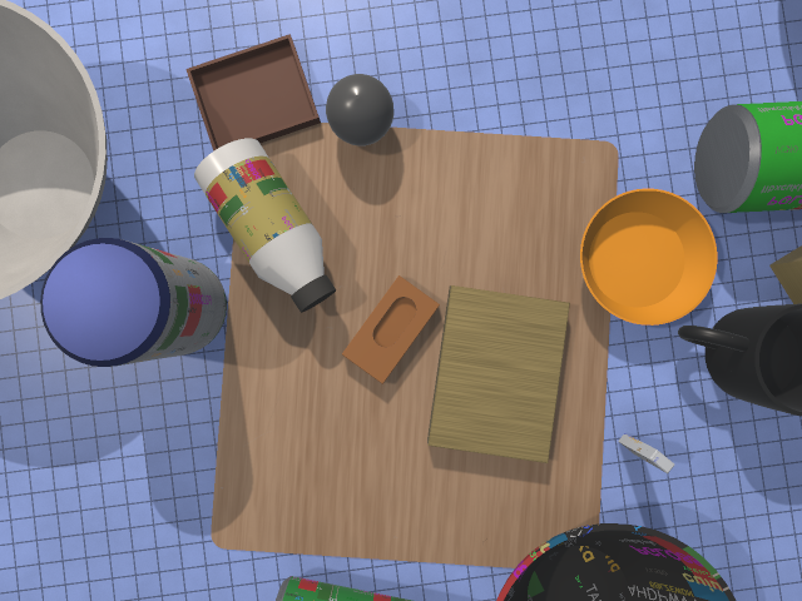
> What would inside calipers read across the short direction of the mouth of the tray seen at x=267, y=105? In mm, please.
roughly 63 mm
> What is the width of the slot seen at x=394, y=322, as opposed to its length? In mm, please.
roughly 19 mm
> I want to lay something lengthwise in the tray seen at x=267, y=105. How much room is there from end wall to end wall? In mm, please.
roughly 78 mm
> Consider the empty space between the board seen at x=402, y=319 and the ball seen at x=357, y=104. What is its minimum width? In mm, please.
roughly 98 mm
